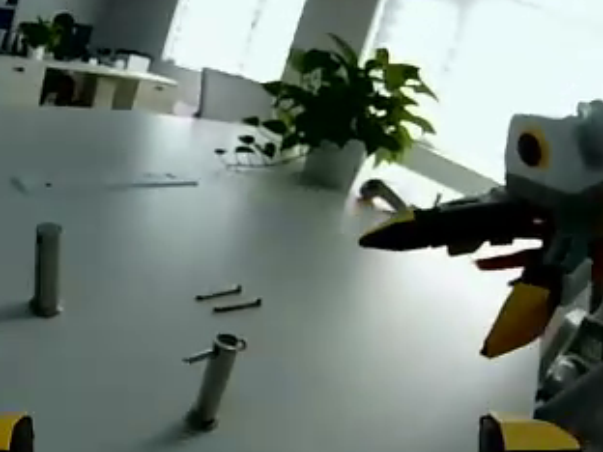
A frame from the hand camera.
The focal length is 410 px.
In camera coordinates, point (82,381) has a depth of 8.2 inches.
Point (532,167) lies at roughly 9.8 inches from the camera.
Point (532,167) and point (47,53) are 143.2 inches apart.
